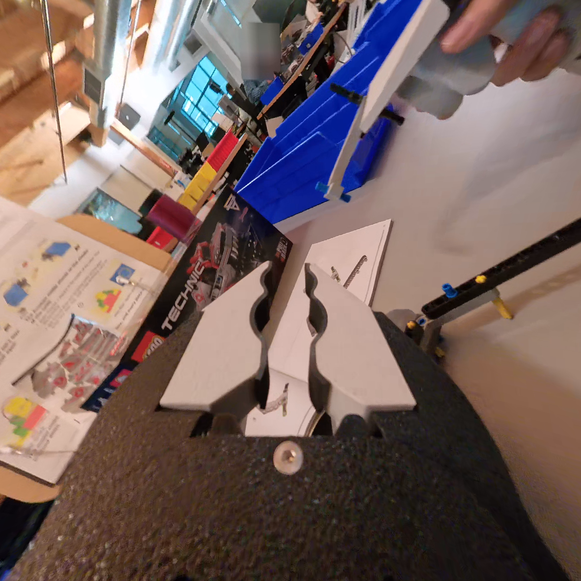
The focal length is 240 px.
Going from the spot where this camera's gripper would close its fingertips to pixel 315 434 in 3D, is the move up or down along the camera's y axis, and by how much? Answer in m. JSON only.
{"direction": "down", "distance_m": 0.134}

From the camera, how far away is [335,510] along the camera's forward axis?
4.3 centimetres

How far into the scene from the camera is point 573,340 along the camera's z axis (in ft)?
0.418

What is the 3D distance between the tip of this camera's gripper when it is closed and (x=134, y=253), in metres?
0.344

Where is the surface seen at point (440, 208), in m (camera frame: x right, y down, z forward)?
(0.146, -0.080, 0.236)

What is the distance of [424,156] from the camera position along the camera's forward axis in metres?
0.295

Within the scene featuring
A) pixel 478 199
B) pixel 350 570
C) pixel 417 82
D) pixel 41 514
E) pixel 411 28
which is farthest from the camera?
pixel 41 514

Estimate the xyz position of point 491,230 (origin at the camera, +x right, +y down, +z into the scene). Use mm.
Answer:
(156, -47, 190)

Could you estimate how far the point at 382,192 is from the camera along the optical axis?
0.316 meters

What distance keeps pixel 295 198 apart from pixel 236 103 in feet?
12.011

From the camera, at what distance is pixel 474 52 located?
0.143 m

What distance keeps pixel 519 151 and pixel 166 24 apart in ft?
25.129

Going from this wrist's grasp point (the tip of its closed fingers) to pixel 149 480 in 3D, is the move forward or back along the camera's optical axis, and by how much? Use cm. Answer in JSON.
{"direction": "back", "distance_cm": 10.6}

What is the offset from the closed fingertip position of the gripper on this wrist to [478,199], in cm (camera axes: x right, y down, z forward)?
(16.3, -6.4, 5.9)

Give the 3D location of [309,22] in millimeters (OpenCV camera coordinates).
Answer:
(226, -3251, 2961)

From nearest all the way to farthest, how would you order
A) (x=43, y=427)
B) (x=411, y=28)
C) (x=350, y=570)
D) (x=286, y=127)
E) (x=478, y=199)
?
(x=350, y=570)
(x=411, y=28)
(x=478, y=199)
(x=43, y=427)
(x=286, y=127)

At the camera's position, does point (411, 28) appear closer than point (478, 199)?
Yes

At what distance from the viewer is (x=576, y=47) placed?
14.9cm

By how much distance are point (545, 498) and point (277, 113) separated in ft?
12.036

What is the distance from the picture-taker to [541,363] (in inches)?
5.19

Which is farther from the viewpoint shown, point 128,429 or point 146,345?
point 146,345

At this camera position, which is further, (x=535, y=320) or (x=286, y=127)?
(x=286, y=127)

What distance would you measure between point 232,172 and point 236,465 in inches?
90.90

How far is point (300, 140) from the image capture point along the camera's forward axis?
0.547 m

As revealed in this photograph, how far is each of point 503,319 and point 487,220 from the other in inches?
3.50

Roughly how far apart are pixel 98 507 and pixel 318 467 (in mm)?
41

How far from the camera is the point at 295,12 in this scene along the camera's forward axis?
4.070m
